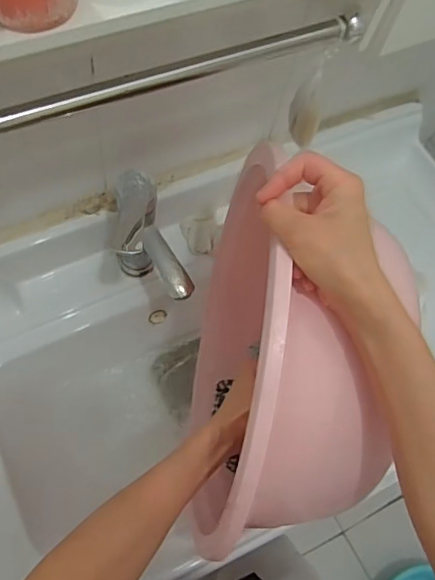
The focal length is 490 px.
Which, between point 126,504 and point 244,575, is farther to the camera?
point 244,575

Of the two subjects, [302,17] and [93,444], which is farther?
[93,444]

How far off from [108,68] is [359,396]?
0.388 meters

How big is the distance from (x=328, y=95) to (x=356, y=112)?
0.280 ft

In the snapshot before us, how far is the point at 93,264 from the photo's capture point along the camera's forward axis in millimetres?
710

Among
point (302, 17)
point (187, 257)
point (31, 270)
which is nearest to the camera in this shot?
point (302, 17)

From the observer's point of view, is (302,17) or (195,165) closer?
(302,17)

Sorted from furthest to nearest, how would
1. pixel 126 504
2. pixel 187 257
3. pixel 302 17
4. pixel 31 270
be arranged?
pixel 187 257
pixel 31 270
pixel 302 17
pixel 126 504

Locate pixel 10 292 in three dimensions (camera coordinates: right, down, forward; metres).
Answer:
(-0.287, 0.007, 0.657)

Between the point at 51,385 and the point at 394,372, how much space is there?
1.673 ft

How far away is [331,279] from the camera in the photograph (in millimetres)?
331

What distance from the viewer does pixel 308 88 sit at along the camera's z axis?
560mm

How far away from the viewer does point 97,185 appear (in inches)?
24.99

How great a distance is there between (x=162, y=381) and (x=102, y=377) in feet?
0.302

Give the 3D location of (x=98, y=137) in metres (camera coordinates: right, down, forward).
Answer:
(-0.140, -0.171, 0.579)

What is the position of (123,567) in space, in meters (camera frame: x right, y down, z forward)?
(-0.071, 0.209, 0.345)

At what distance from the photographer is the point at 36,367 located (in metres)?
0.668

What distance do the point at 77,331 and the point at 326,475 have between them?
43.6cm

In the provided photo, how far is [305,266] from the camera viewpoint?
1.104 feet

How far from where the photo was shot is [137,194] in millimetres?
548

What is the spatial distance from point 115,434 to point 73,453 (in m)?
0.071

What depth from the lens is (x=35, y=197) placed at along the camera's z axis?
1.970 ft

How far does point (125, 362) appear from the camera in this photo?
2.479 feet
